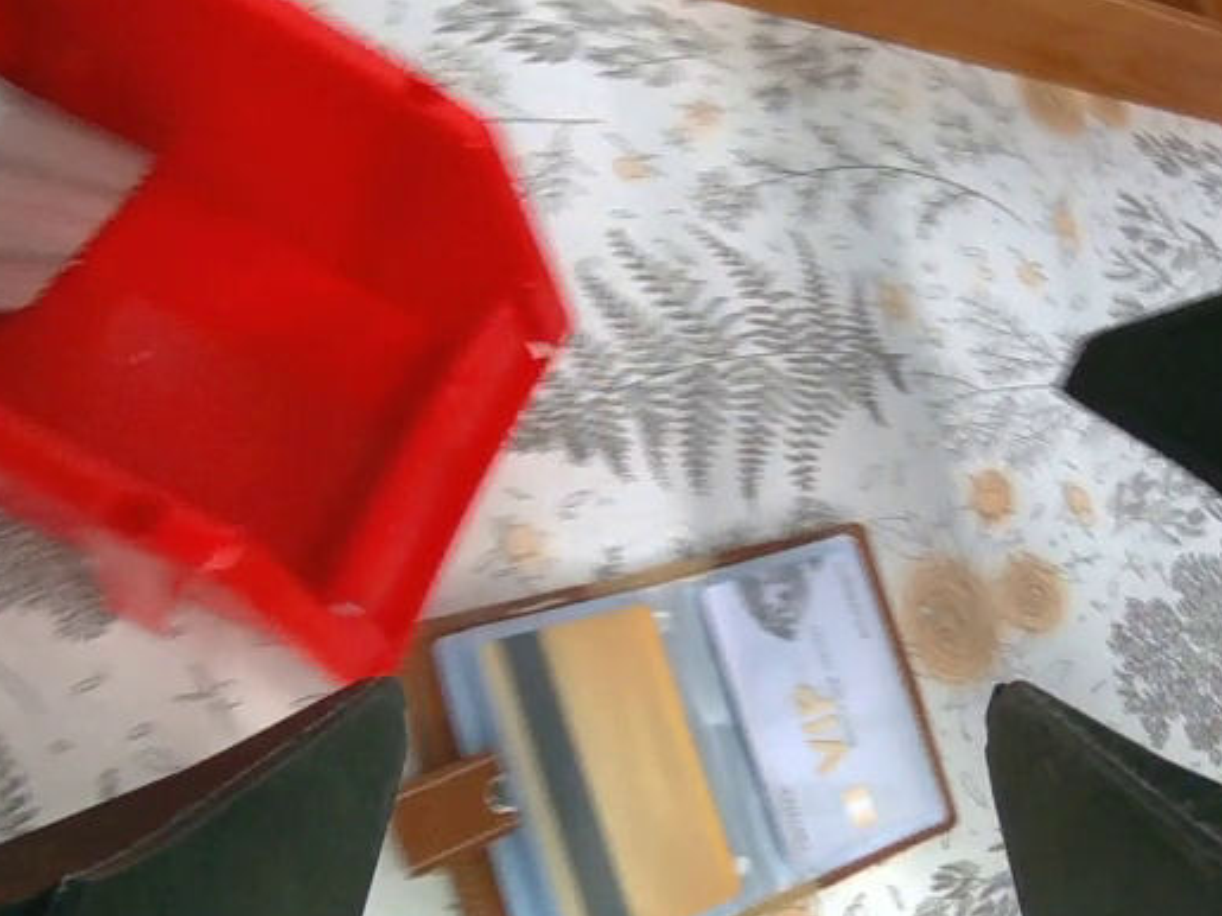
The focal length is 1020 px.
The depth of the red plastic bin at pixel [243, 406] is 261 millimeters.
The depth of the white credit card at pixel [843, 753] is 306 millimeters.
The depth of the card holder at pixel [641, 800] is 270 millimeters.
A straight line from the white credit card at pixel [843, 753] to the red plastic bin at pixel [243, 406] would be 192 millimeters long.
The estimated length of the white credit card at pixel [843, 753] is 93 millimeters.
